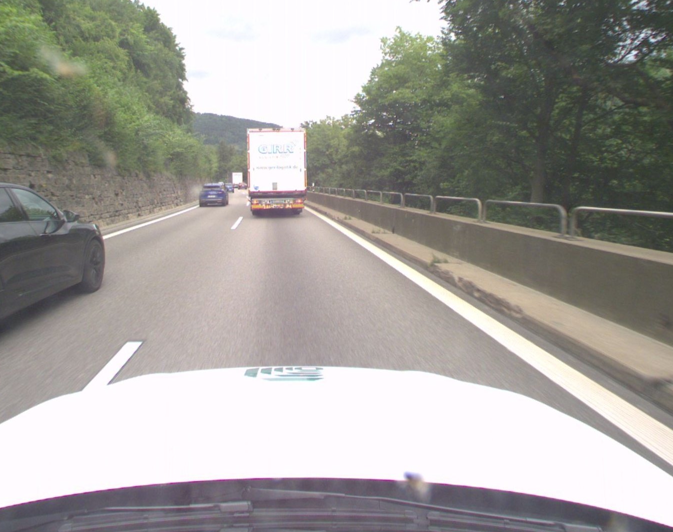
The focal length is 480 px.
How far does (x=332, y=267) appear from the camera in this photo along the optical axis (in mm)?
9013

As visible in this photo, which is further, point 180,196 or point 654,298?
point 180,196

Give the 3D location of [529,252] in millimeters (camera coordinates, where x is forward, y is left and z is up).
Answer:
(6841, -2500, 210)

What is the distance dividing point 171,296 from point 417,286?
11.5 feet

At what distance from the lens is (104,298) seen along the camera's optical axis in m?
6.41

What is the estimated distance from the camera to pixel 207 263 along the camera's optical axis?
367 inches

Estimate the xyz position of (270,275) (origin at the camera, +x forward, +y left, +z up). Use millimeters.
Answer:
(8283, 1159, -147)

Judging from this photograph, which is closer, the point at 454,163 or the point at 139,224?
the point at 139,224

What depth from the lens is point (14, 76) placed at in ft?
33.8

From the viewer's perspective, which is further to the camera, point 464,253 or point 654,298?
point 464,253

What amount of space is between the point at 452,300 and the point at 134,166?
19102 millimetres

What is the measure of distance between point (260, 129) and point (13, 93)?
10049 millimetres

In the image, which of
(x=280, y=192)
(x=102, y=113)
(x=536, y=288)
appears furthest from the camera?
(x=280, y=192)

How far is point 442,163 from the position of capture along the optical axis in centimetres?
2768

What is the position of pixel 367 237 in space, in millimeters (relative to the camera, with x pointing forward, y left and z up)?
(13425, -792, 779)

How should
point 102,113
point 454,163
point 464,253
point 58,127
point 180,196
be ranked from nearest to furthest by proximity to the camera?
point 464,253
point 58,127
point 102,113
point 454,163
point 180,196

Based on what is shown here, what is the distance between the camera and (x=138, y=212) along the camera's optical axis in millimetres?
21124

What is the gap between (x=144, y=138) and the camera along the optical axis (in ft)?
78.0

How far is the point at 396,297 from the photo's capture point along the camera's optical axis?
6.80 meters

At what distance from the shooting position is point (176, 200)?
3105cm

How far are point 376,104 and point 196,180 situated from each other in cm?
2157

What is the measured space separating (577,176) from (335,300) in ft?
61.7

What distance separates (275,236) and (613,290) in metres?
10.1
